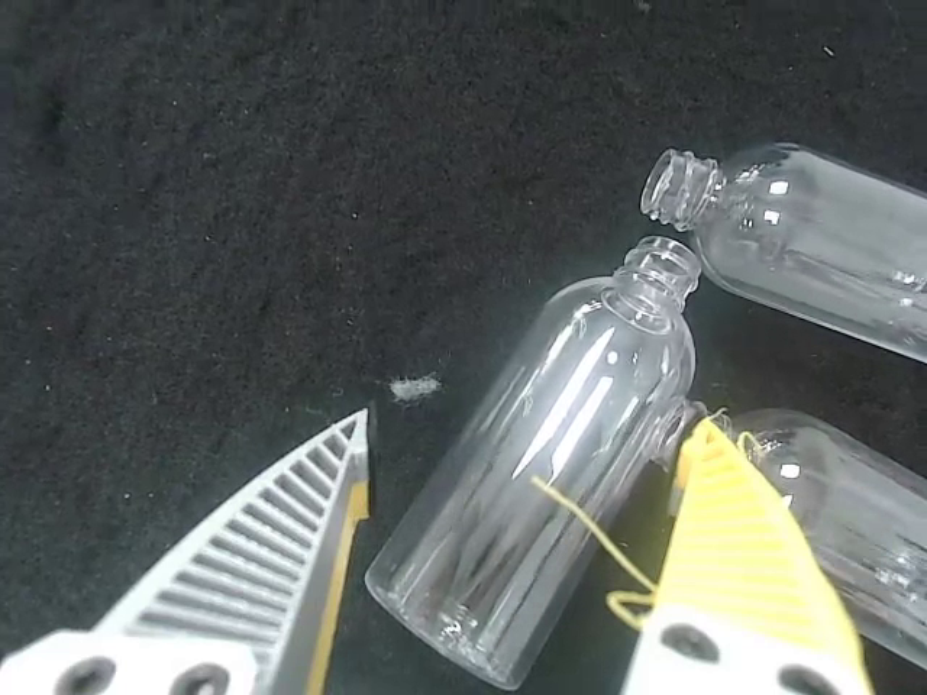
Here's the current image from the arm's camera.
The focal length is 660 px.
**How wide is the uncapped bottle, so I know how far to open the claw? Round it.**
Around 0.04m across.

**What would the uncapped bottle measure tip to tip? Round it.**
close to 0.11m

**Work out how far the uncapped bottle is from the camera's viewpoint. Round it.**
The depth is 0.15m.

